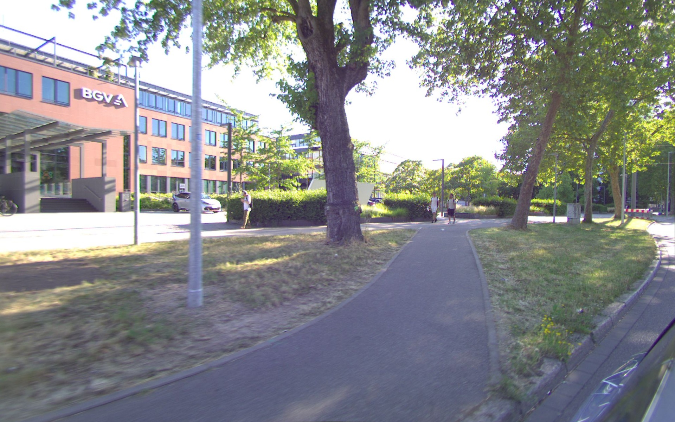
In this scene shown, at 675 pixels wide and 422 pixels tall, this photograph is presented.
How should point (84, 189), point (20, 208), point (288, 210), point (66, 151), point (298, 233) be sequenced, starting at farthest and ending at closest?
point (66, 151) > point (84, 189) > point (20, 208) > point (288, 210) > point (298, 233)

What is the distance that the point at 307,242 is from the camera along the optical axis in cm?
960

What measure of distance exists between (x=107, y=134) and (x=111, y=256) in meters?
35.6

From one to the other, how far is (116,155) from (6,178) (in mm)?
15753

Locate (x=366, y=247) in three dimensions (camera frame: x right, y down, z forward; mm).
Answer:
(850, 994, 8984)

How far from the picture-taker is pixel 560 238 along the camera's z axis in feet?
43.8

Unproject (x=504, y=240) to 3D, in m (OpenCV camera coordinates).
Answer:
(5.66, 1.05, 11.53)

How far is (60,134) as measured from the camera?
2241 cm

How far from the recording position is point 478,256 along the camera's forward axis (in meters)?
8.47

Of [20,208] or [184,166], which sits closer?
[20,208]

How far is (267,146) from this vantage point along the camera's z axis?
128 ft

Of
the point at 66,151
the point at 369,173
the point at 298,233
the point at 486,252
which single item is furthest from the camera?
the point at 369,173

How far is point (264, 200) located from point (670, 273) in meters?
12.9

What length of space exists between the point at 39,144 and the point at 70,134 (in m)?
10.1

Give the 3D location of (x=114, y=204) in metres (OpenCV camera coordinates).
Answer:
(-15.35, -0.14, 24.46)

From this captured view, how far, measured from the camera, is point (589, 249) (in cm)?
1042

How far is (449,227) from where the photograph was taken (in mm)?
16428

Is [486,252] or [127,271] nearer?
[127,271]

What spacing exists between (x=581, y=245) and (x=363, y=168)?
39382 millimetres

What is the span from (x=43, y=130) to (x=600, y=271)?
28.1 m

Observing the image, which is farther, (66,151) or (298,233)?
(66,151)

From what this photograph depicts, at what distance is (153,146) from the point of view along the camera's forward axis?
47.9 metres

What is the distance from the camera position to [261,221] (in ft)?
50.1
